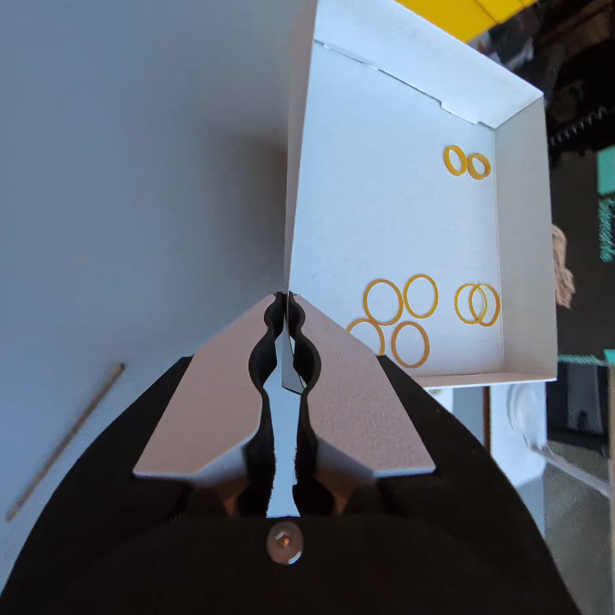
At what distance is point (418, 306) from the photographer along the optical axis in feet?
0.657

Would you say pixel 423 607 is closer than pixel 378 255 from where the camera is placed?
Yes

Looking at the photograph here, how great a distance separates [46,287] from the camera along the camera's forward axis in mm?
173

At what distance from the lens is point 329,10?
160 millimetres

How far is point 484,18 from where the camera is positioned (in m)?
0.398

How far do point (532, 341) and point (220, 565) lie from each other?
0.776 feet

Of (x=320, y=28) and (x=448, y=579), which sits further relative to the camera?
(x=320, y=28)

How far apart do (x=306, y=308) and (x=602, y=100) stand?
6.830 ft

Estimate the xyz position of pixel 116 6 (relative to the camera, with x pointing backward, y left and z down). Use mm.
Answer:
(-209, 125, -194)

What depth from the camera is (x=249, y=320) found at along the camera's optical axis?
0.112 m

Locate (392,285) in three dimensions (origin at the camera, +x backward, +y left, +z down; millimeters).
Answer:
(-193, -50, -12)

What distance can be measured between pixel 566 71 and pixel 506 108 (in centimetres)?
246.0

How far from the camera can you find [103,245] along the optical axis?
7.55 inches

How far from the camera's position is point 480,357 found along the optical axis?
220 mm

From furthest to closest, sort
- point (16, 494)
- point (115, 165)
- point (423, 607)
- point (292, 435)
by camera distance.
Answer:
point (292, 435), point (115, 165), point (16, 494), point (423, 607)

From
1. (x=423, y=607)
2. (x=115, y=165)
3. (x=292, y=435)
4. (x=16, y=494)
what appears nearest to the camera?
(x=423, y=607)

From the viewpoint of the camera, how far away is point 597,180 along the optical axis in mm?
321

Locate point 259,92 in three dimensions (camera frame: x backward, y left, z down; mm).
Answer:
(-267, 40, -174)

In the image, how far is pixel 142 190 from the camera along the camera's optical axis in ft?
0.683

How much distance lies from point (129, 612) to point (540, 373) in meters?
0.246

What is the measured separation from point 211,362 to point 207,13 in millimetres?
286

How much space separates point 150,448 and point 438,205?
0.695 ft

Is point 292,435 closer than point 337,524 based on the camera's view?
No
